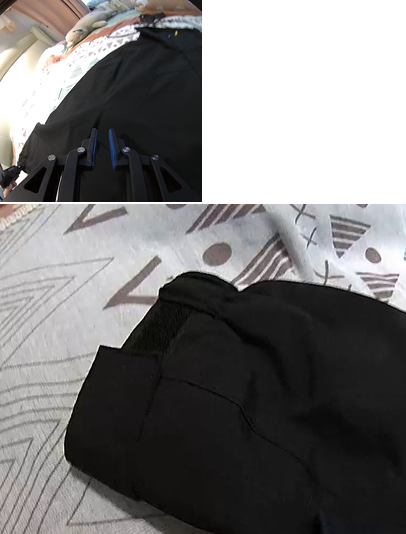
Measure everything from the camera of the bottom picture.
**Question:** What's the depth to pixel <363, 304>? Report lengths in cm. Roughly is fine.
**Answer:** 15

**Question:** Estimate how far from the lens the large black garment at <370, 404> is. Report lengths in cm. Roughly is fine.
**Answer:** 12

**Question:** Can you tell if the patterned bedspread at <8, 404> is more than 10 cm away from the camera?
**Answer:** Yes.

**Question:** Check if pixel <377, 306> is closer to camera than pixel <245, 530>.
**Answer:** No.

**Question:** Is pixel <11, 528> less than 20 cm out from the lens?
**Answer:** Yes.

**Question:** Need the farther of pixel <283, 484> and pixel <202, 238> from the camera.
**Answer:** pixel <202, 238>

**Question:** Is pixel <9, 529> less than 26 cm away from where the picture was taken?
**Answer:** Yes.

